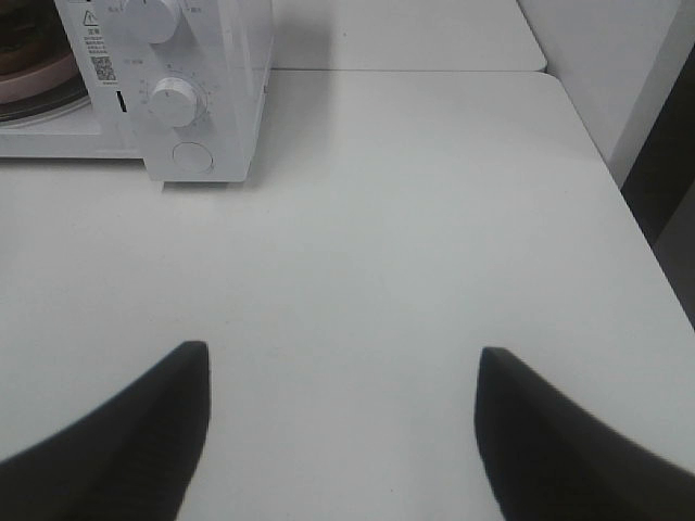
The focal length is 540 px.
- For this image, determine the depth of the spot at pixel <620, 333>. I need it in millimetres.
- 424 mm
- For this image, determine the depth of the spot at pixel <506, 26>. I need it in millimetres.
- 776 mm
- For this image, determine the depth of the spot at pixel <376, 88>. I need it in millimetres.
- 666 mm
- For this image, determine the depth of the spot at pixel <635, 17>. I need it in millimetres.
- 524 mm
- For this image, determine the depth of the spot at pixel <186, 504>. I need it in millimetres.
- 338 mm
